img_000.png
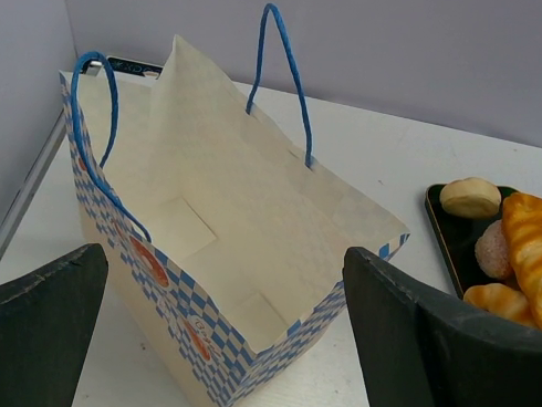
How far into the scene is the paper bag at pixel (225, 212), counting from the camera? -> Approx. 53.7 cm.
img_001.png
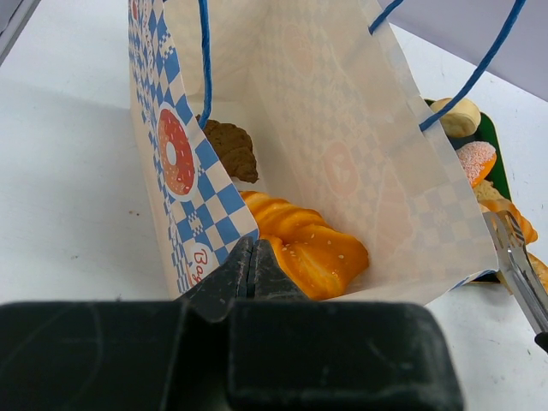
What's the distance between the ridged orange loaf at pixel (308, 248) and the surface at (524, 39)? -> Approx. 66.8 cm.
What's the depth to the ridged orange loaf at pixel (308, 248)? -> Approx. 30.4 cm.
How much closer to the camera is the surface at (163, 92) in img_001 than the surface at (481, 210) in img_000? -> 47.2 cm.
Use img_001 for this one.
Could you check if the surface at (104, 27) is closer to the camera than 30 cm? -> No.
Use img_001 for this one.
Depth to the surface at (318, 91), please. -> Approx. 30.7 cm.
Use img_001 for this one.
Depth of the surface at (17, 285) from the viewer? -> Approx. 34.1 cm.
